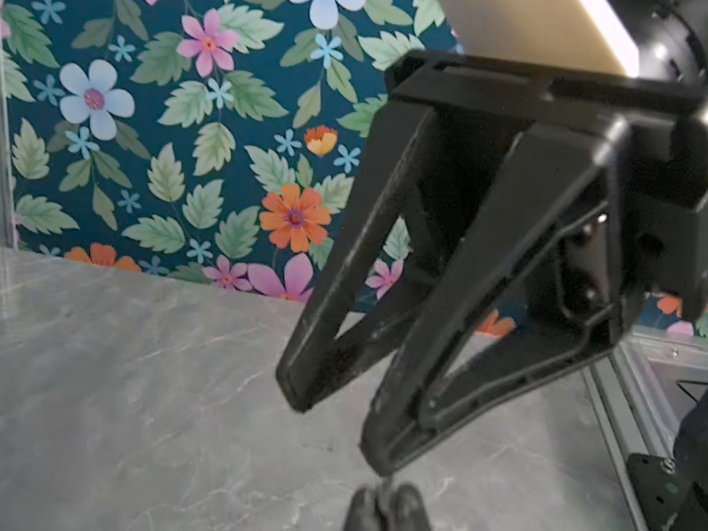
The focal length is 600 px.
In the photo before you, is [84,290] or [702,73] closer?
[702,73]

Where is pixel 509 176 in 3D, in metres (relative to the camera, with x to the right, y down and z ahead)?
(0.036, -0.020, 0.136)

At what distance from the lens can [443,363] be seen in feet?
0.440

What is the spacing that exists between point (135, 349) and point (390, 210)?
1.719 ft

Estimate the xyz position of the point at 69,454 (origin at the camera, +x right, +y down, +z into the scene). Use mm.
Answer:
(-225, 137, 517)

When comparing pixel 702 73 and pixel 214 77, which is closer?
pixel 702 73

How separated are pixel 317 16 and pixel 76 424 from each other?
0.433 metres

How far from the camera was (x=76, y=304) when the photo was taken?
665 millimetres

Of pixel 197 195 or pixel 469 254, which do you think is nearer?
pixel 469 254

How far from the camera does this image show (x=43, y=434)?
0.528 metres

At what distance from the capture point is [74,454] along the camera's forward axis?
51.7cm

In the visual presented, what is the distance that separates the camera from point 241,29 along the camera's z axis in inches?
25.47

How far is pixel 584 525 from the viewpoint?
52.7 cm

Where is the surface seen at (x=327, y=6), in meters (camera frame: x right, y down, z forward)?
(-0.030, -0.265, 0.626)

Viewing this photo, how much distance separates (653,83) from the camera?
0.137 metres

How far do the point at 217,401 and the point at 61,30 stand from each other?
0.425 meters

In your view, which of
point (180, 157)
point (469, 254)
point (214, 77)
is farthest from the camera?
point (180, 157)

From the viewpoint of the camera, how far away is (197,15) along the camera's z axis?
644 millimetres

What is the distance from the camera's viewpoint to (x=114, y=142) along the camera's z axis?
0.727 meters

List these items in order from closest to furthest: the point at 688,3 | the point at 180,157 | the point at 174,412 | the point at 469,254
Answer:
the point at 469,254 < the point at 688,3 < the point at 174,412 < the point at 180,157

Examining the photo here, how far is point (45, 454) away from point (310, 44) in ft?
1.433

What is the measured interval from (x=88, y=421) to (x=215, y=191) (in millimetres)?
294

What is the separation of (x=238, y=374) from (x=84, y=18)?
405 millimetres
